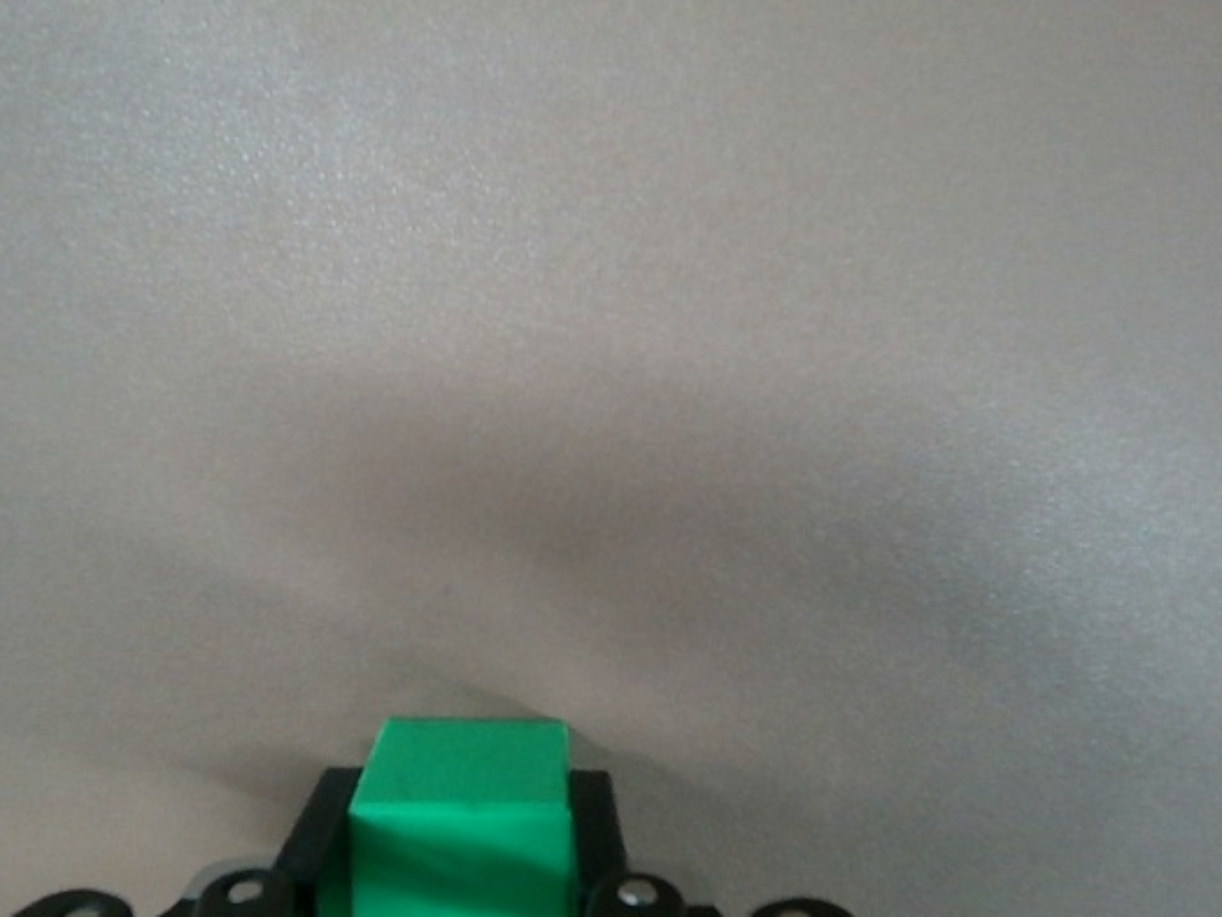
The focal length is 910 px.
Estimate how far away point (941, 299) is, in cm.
13.9
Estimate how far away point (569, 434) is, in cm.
14.5
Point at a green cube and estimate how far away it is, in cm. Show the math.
Pixel: (457, 894)
Edge pixels: (350, 864), (576, 864)
Size in pixels = 576 - 350 = 226 px
Actual size ~ 3.4 cm
Depth = focal length * actual size / size in pixels = 910 * 3.4 / 226 = 13.7 cm
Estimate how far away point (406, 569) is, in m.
0.15
